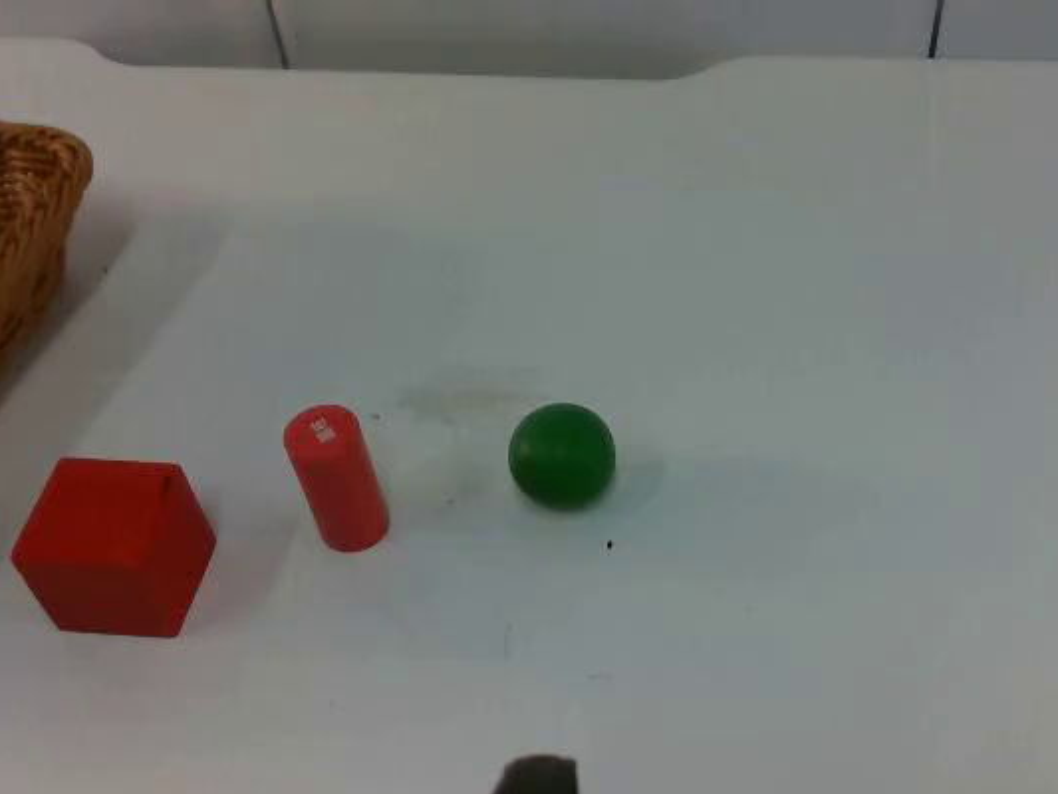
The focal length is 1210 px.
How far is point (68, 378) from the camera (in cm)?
57.6
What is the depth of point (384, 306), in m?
0.601
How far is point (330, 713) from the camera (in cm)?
45.2
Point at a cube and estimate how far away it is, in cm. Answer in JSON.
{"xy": [114, 546], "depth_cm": 44.8}
